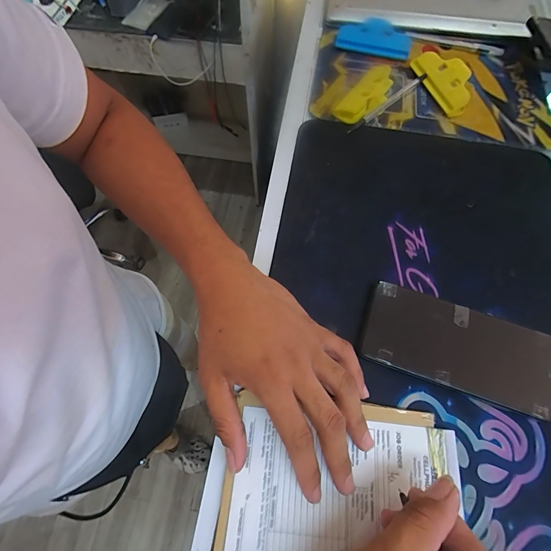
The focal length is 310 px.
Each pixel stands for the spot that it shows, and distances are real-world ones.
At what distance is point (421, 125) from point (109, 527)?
1.475 m

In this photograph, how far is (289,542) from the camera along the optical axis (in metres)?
0.214

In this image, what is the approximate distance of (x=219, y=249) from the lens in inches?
10.45

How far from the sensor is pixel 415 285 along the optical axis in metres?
0.298

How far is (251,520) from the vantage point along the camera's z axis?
0.218m

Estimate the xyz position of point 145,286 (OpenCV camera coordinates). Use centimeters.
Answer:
(-21.8, 1.7, 51.6)

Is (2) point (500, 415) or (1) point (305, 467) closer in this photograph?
(1) point (305, 467)

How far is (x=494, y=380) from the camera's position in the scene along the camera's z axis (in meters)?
0.252

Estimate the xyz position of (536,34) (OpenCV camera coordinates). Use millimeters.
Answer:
(353, -327, 412)

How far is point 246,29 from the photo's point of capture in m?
0.831

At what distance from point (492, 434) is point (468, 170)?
27.7 centimetres

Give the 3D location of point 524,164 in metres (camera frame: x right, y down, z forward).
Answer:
(0.287, -0.129, 0.352)

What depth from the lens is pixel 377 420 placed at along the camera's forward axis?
244 mm

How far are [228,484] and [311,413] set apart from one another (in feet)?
0.269

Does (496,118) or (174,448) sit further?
(174,448)

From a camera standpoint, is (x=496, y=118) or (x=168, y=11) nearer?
(x=496, y=118)

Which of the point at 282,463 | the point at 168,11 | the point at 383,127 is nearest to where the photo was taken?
the point at 282,463

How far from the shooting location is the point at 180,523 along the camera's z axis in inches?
41.91

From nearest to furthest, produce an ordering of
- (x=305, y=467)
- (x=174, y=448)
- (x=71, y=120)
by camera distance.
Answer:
(x=305, y=467) → (x=71, y=120) → (x=174, y=448)

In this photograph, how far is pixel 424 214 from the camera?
0.328 m

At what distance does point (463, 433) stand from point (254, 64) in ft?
4.062

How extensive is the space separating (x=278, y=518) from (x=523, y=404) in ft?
0.684

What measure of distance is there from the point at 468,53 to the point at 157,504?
1474 millimetres
